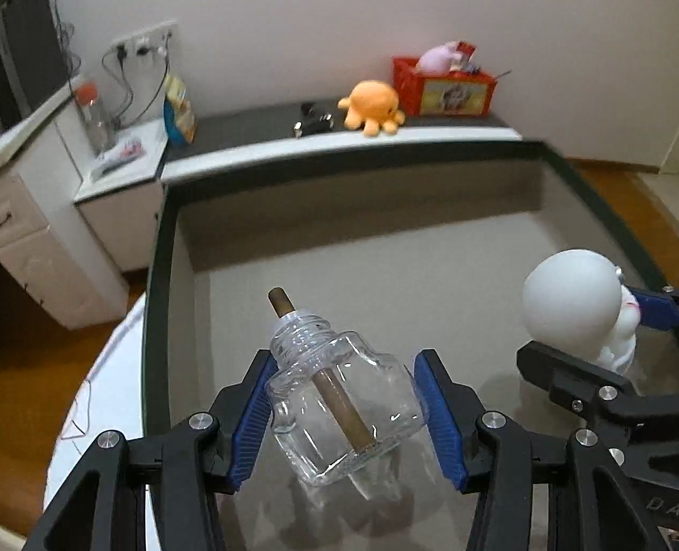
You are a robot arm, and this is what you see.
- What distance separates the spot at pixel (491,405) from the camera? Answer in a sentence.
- The distance from the camera to the spot at pixel (491,405) is 14.7 cm.
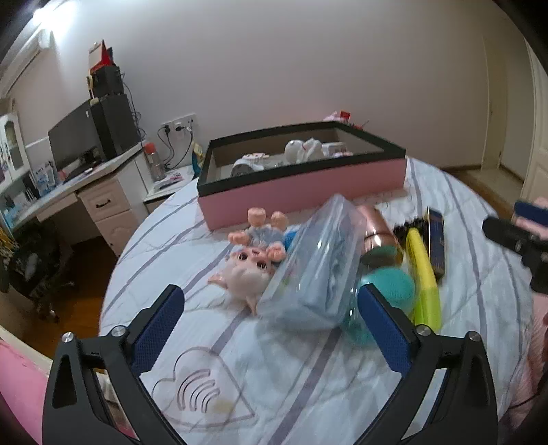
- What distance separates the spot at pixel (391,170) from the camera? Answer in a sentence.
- The distance from the camera to the spot at pixel (391,170) is 24.3 cm.
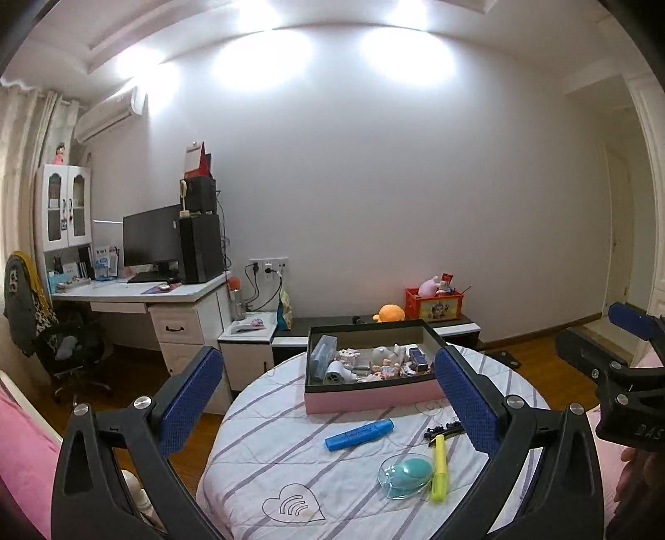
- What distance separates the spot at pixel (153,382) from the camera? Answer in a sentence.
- The distance from the camera to the spot at pixel (153,382) is 140.4 cm.
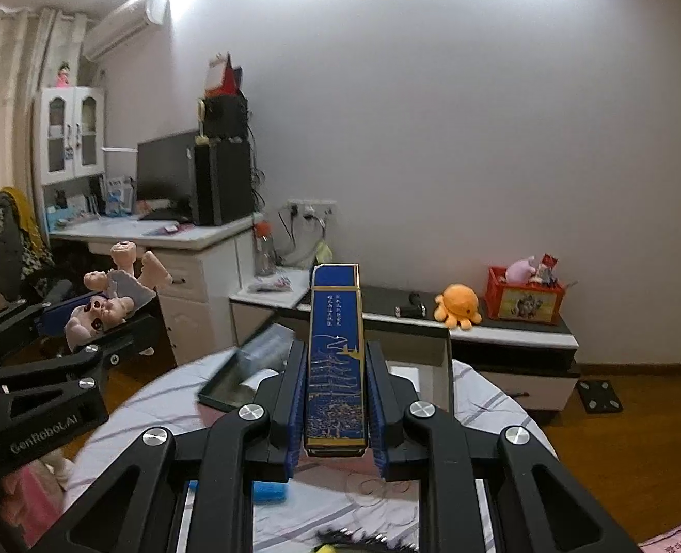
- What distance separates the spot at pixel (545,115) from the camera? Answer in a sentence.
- The distance from the camera to the spot at pixel (545,115) is 103.6 cm.
